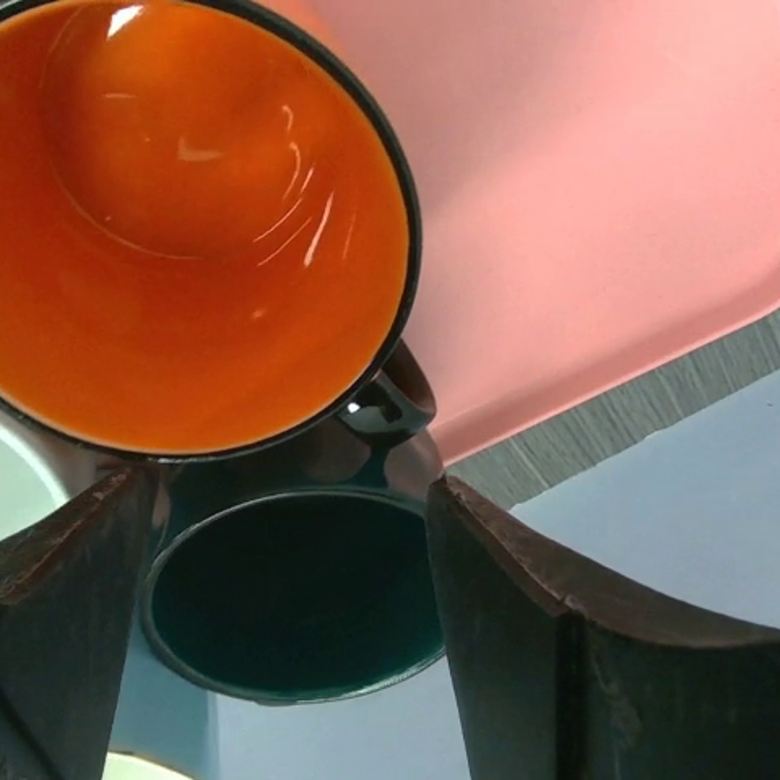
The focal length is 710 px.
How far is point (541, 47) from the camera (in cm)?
18.3
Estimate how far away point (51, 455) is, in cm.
14.1
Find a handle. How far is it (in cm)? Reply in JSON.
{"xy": [390, 410], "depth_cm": 16.8}
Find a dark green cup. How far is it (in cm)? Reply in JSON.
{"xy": [290, 600], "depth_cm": 21.7}
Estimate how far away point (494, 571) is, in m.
0.096
